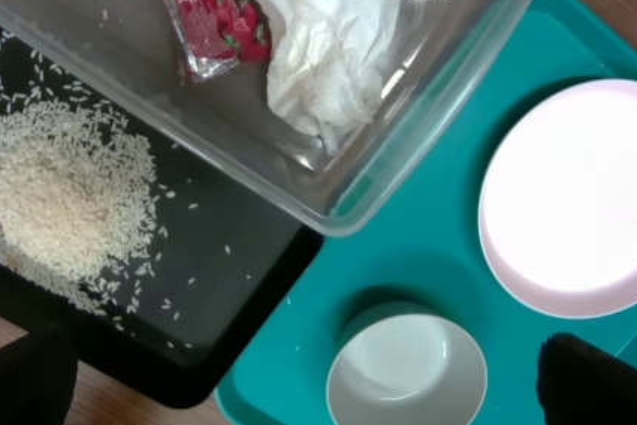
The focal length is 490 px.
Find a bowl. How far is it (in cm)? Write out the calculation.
Position in the image: (405, 380)
Opposite edges: (329, 377), (486, 377)
Size in the image = 486 − 329 = 157 px
True size ≈ 11.9 cm
Depth = focal length × true size ÷ size in the image = 490 × 11.9 ÷ 157 = 37.1 cm
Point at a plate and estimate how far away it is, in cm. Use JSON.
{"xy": [595, 196], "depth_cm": 38.4}
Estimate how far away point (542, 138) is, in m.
0.369
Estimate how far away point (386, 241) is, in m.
0.383
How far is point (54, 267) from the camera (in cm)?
36.8
